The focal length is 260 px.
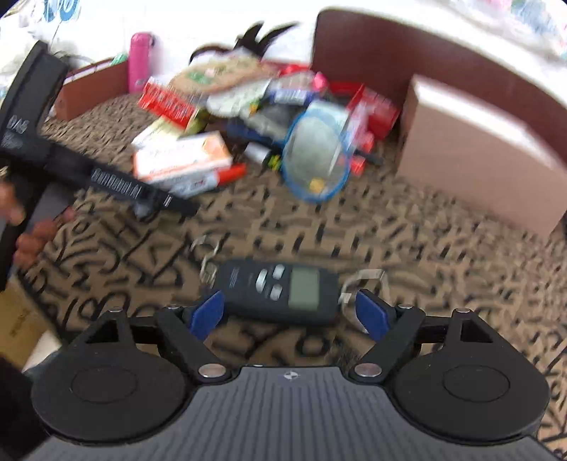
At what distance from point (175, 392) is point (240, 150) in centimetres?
33.2

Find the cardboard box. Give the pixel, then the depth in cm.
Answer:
[485,156], 26.1 cm

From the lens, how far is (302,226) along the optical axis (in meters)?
0.25

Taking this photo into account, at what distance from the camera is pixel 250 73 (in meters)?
0.38

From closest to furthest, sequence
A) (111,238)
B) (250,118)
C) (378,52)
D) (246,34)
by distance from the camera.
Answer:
(111,238) → (250,118) → (378,52) → (246,34)

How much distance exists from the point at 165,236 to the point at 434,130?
0.32 m

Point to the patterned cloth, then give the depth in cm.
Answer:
(407, 240), 24.4 cm

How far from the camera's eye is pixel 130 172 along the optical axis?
0.953 ft

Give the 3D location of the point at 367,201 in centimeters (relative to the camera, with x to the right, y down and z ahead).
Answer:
(8.5, -3.3, 28.7)

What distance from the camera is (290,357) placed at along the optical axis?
0.15 m

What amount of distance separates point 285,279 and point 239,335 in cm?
4.9

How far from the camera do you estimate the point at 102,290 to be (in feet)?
0.54

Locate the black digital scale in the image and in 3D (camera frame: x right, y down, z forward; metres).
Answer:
(280, 288), at (-0.007, 0.037, 0.170)

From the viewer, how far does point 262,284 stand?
0.17 metres

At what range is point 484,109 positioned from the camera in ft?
1.32

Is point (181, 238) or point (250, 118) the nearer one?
point (181, 238)

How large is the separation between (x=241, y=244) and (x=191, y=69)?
289 millimetres

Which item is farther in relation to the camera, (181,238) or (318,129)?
(318,129)

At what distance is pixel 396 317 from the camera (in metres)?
0.09

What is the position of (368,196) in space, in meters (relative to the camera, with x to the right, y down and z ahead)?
(0.088, -0.039, 0.294)
